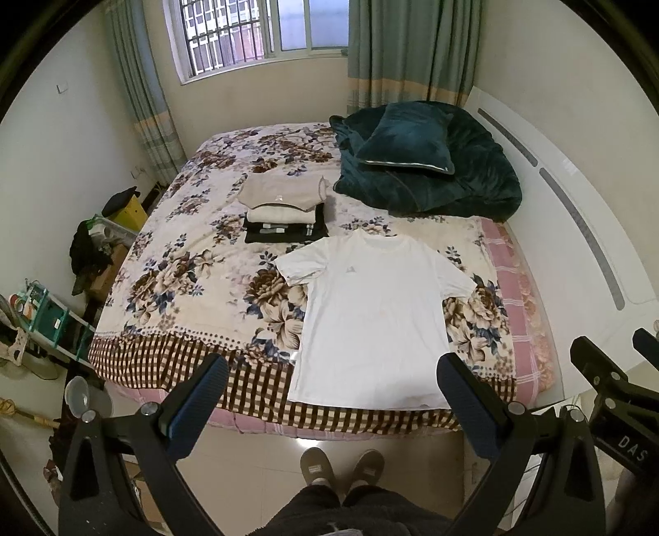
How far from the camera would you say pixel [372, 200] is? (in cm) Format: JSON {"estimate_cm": 102.9}
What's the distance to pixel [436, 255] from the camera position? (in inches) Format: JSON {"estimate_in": 34.4}
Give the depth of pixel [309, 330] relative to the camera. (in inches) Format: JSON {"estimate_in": 28.7}
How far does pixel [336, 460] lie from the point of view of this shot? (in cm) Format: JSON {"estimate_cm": 86.3}
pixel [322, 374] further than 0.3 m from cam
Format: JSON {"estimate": true}
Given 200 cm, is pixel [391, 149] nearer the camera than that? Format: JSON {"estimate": true}
